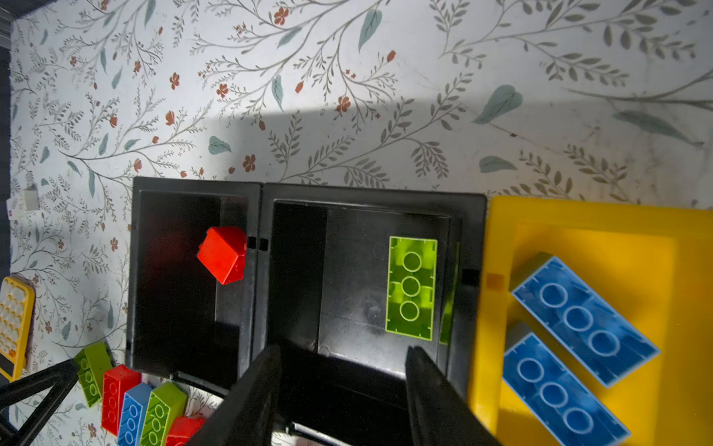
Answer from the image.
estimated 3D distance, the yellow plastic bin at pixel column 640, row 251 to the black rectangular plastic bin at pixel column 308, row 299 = 0.215 m
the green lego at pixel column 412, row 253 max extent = 0.063 m
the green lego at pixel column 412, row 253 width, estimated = 0.031 m
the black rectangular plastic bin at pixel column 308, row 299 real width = 0.161 m
